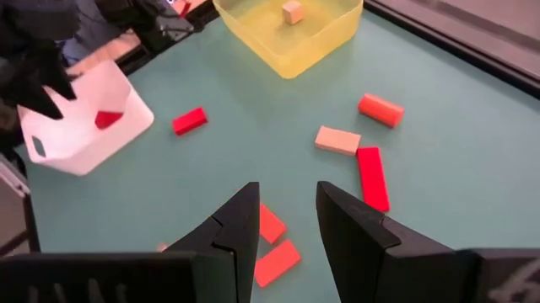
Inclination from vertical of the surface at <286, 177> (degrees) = 90
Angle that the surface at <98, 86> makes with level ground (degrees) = 78
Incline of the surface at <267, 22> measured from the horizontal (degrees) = 1
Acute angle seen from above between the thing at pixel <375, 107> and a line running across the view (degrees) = 40
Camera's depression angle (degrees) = 59
